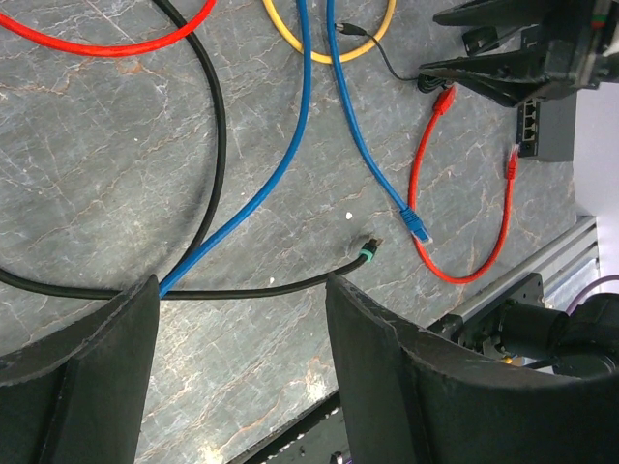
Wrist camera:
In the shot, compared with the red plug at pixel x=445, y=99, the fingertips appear lower.
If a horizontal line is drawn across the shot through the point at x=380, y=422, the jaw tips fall above it.
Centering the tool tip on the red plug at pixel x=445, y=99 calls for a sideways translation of 20.6 cm right.
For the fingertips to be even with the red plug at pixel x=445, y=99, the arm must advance 29.8 cm.
